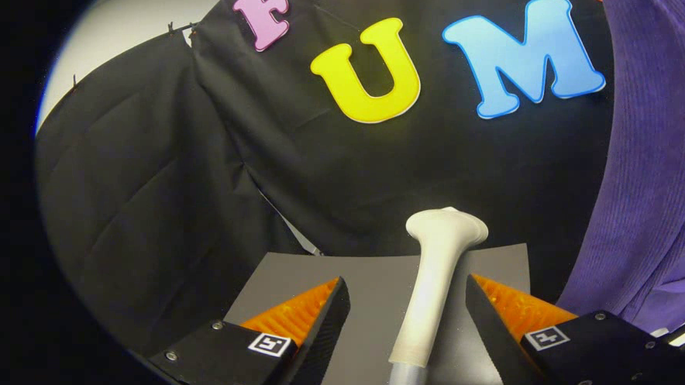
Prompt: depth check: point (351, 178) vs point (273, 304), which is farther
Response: Point (351, 178).

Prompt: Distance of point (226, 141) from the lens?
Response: 902 millimetres.

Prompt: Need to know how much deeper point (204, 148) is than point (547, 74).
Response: 492 millimetres.

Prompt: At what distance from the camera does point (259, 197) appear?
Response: 963 millimetres.

